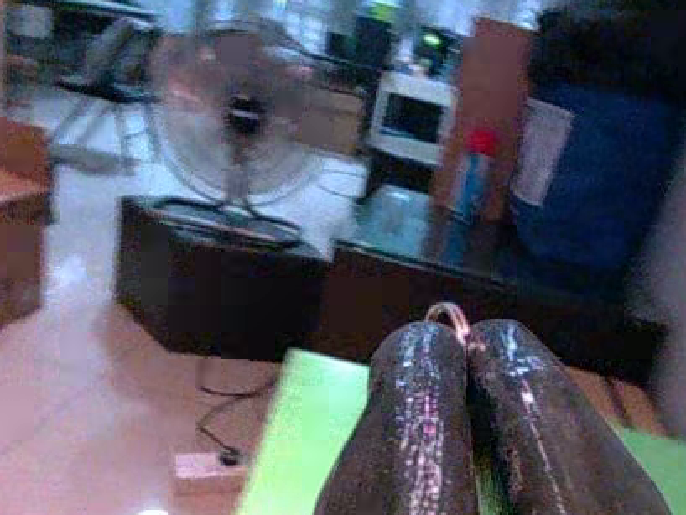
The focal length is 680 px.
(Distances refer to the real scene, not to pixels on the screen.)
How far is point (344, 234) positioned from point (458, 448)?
0.914m

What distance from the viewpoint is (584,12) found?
3.324 feet

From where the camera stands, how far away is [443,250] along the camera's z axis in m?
1.002

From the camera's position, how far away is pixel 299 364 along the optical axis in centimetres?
60.2

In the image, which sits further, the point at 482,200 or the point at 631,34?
the point at 482,200

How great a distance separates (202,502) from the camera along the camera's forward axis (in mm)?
1090

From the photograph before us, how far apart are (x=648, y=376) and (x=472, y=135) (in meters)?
0.509

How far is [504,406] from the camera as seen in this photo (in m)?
0.072

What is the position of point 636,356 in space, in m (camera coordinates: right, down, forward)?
(0.416, 0.140, 0.919)

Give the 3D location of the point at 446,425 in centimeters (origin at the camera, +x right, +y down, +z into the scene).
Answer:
(1.1, 1.7, 6.9)

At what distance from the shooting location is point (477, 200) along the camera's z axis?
47.72 inches

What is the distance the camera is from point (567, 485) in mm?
60

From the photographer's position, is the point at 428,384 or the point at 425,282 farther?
the point at 425,282

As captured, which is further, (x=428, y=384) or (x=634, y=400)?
(x=634, y=400)

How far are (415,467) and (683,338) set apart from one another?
35.79 inches

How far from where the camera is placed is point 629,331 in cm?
91.2

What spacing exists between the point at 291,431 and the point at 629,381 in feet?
2.023

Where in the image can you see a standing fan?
[227, 103]
